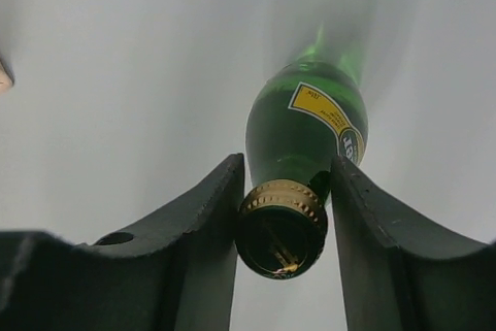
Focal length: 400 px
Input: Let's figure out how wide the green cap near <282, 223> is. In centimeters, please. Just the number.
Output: 2.6
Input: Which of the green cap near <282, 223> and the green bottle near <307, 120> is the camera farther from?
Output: green bottle
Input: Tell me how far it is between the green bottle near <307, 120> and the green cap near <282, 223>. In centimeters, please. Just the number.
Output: 6.5
